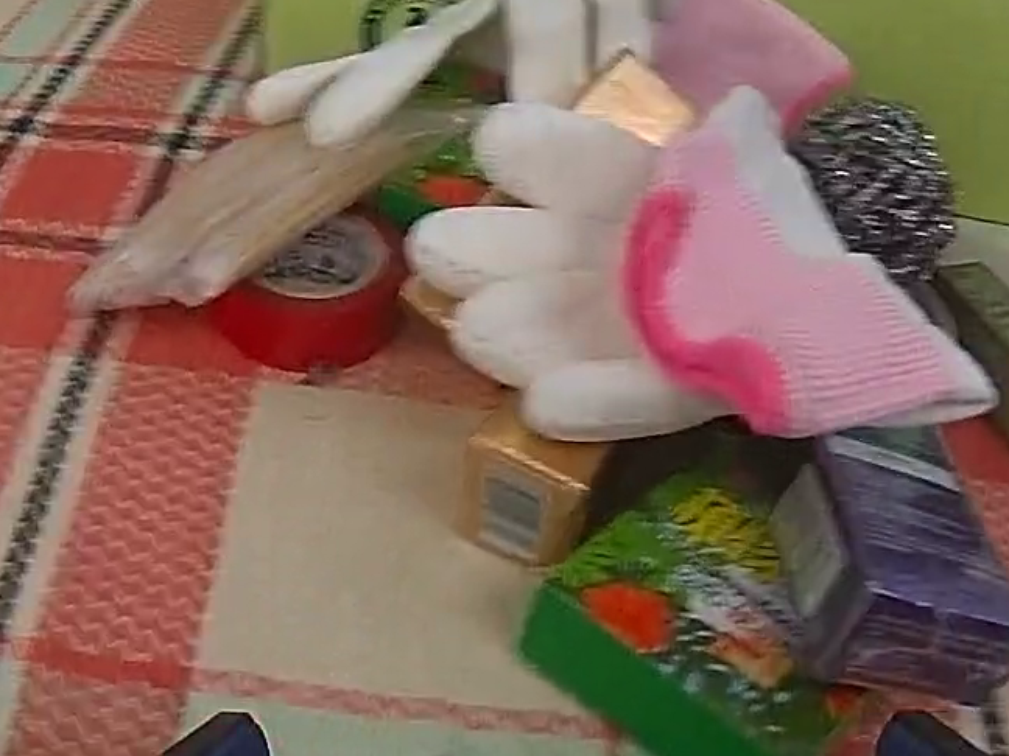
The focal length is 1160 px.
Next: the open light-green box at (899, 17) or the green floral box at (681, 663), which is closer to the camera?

the green floral box

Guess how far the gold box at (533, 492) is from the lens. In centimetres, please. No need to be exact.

roughly 22 centimetres

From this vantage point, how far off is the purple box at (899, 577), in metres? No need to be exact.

roughly 0.19 metres

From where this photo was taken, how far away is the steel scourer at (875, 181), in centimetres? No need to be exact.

roughly 27 centimetres

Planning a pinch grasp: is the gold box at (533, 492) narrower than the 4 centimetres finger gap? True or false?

true

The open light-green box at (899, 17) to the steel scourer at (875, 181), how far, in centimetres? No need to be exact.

roughly 8 centimetres

